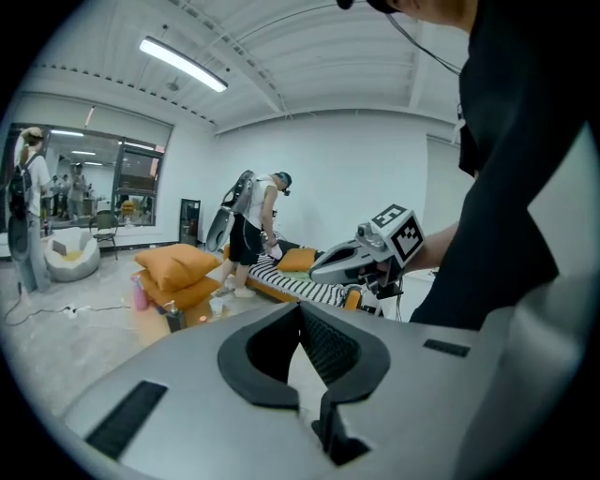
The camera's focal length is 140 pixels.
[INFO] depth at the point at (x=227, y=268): 1.45 m
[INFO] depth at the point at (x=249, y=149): 2.33 m
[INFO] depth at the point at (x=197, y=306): 0.67 m
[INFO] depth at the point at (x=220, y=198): 2.71 m
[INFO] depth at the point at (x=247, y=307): 1.36 m
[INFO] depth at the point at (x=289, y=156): 2.03 m
